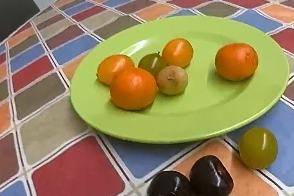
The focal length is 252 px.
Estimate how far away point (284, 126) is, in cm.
19.2
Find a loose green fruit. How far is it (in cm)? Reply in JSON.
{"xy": [257, 147], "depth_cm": 15.7}
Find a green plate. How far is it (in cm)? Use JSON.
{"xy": [247, 32], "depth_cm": 26.8}
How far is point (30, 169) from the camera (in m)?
0.20
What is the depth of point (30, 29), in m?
0.49
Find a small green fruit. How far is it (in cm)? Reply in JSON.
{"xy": [152, 63], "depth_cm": 23.2}
